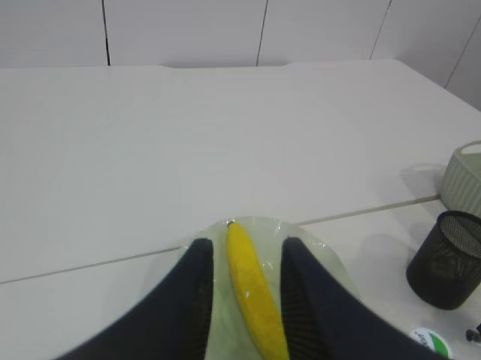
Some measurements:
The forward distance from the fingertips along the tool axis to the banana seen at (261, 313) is 8.9 inches.
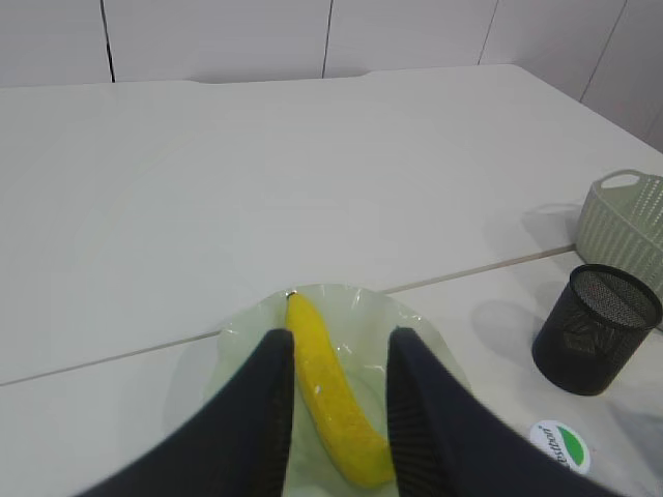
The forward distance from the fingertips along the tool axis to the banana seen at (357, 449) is 7.8 inches.
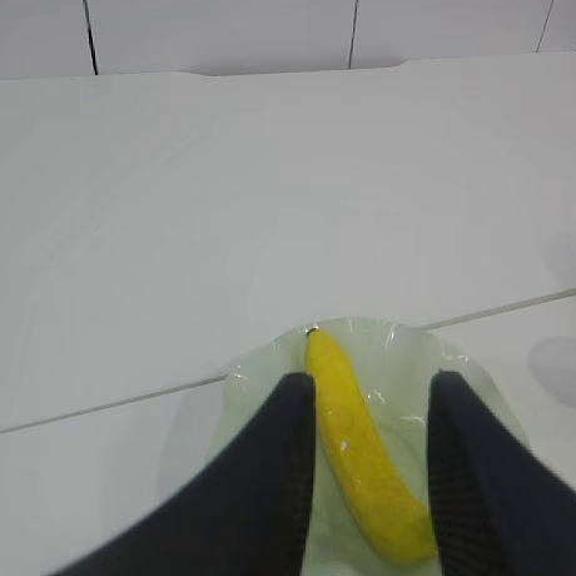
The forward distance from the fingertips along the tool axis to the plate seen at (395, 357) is 13.3 inches.
